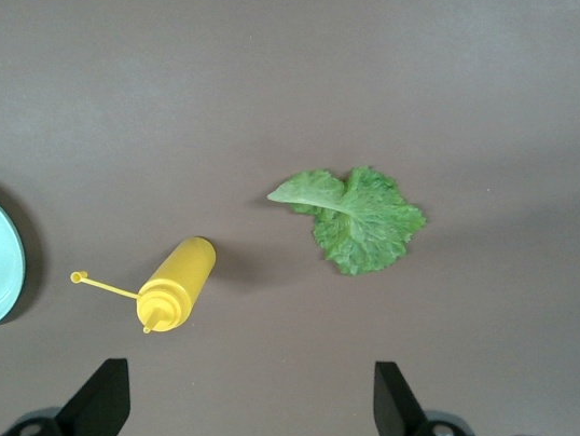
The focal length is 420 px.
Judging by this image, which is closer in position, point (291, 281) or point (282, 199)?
point (282, 199)

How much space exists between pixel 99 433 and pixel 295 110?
38.0cm

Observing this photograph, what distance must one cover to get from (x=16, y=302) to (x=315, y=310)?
0.37 m

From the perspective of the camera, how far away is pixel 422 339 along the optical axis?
1.680ft

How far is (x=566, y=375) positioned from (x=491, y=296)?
0.15 meters

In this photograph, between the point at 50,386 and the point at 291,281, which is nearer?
the point at 291,281

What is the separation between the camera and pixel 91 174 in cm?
47.1

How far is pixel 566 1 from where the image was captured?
1.397 feet

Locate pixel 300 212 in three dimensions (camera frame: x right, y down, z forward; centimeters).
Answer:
(1.1, -0.7, 47.4)

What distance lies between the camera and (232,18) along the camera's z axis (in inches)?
17.02

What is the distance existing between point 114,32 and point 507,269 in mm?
512

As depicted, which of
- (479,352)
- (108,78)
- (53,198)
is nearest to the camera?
(108,78)

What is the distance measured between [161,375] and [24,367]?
0.18m

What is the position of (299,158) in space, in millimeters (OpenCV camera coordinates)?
(10, -66, 464)

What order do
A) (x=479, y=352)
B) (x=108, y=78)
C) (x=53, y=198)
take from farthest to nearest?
1. (x=479, y=352)
2. (x=53, y=198)
3. (x=108, y=78)

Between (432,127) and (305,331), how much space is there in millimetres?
280

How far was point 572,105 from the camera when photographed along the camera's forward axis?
448 millimetres

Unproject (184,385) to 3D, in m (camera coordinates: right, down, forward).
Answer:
(-0.135, 0.216, 0.532)

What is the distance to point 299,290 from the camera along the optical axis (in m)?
0.50

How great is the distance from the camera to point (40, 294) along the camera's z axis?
1.660 feet

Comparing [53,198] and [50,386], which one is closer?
[53,198]

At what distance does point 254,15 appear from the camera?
432mm

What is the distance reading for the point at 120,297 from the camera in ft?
1.66
